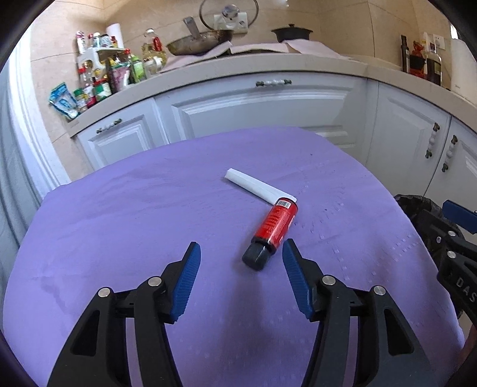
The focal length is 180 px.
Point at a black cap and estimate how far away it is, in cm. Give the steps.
Pixel: (257, 254)
Edges: (249, 267), (263, 245)
Apparent span = √((263 − 249)² + (267 − 245)²) = 26 px
Physical span ≈ 2.1 cm
Depth = focal length × physical span ÷ apparent span = 180 × 2.1 ÷ 26 = 14.5 cm
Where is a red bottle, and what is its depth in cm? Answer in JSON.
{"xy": [269, 237], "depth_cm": 14.3}
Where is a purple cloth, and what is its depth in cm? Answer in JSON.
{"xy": [113, 227], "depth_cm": 20.1}
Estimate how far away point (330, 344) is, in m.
0.040
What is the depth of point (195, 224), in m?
0.190
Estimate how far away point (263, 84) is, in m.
0.485
